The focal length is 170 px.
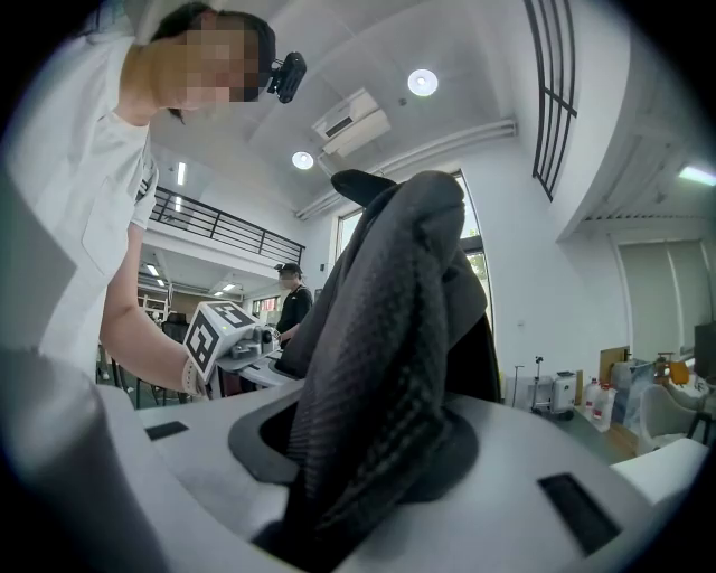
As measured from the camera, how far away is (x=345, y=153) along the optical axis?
3356 millimetres

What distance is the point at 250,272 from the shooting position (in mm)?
3548

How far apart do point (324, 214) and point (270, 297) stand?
12.634 feet

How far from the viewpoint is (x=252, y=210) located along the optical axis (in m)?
3.778

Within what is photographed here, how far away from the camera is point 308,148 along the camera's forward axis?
359.7cm

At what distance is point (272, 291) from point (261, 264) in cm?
237.3

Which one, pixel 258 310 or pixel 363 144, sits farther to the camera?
pixel 258 310

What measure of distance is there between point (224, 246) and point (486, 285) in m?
5.055

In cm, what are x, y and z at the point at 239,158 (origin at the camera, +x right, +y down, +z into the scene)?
(-310.9, -346.6, 319.8)

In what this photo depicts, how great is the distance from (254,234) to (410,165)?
4.106 metres

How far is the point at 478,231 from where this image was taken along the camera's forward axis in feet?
8.128

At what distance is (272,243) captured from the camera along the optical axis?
4.219 m

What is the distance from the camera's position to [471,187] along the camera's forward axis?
2470 millimetres

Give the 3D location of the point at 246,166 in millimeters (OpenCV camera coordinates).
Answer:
(-2986, -3319, 3409)

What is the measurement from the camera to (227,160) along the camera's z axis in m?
3.009

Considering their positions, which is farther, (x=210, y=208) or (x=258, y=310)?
(x=258, y=310)

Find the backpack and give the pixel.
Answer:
[392,326]
